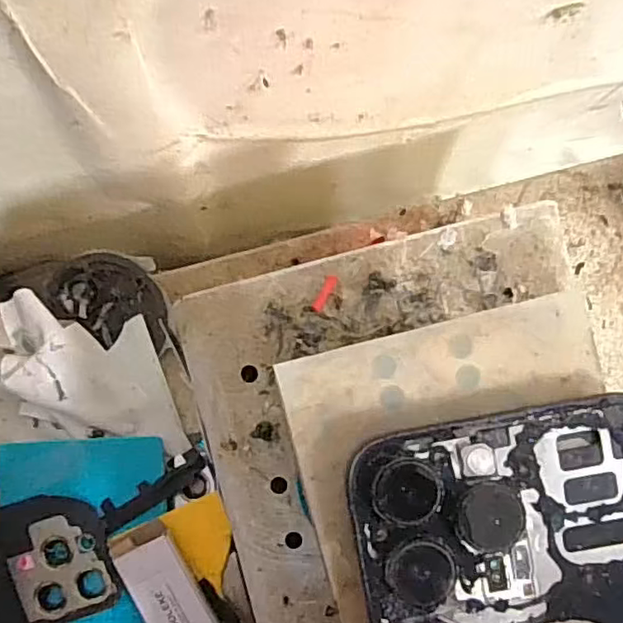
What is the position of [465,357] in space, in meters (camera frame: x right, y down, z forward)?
(0.039, 0.013, 0.153)

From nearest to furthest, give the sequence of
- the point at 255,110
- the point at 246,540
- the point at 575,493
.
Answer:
the point at 575,493
the point at 246,540
the point at 255,110

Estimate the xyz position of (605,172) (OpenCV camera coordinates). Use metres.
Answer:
(0.134, -0.058, 0.294)

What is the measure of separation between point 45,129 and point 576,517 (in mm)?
253

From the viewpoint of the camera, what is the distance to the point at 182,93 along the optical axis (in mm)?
277

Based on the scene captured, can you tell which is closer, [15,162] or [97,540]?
[97,540]

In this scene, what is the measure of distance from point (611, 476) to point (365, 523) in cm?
6.0

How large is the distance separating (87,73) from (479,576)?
0.220 metres

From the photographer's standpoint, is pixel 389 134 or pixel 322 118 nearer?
pixel 322 118

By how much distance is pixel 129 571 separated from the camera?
24.0 centimetres

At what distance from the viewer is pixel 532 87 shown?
1.119ft

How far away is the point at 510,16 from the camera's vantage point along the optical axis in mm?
285

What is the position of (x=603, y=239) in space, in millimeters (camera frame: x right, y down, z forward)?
(134, -28, 290)

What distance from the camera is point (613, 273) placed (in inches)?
11.33

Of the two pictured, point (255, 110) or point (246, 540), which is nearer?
point (246, 540)

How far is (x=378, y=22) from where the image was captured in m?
0.267

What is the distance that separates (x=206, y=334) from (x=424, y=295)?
0.245 ft

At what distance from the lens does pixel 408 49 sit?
0.948 ft

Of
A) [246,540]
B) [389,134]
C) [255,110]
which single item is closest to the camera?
[246,540]

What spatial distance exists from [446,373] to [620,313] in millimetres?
171

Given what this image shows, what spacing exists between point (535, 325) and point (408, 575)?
2.74 inches

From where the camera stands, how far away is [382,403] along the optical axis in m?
0.152

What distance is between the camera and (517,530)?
0.450 feet
